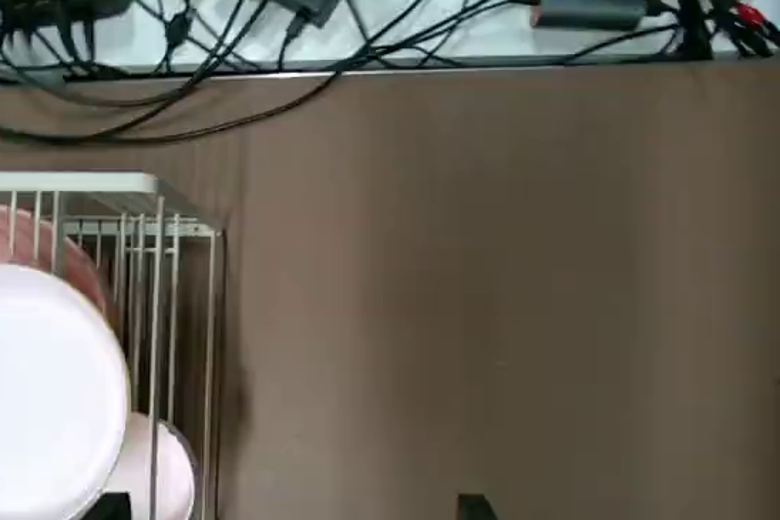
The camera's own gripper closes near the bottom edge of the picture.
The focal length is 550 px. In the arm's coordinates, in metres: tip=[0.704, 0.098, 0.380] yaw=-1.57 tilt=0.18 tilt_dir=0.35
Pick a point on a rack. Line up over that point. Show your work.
Rack: at (177, 351)
Going straight down, the gripper lands at: (350, 394)
Offset right in the image ≈ -0.170 m
Offset up in the image ≈ 0.043 m
Image right, in the arm's axes = (cos(yaw), sin(yaw)) = (cos(-1.57), sin(-1.57)) = (0.001, -1.000)
Image up, in the arm's axes = (-sin(yaw), cos(yaw)) = (1.000, 0.001)
Move = offset right × image right + offset up × image up = -0.170 × (0.001, -1.000) + 0.043 × (1.000, 0.001) = (0.043, 0.170) m
Goal = tip + move = (0.704, 0.098) + (0.043, 0.170) = (0.747, 0.268) m
Length of the move = √(0.043² + 0.170²) = 0.175 m
Lined up to begin with (within 0.02 m)? 0.175 ≥ 0.02, so no
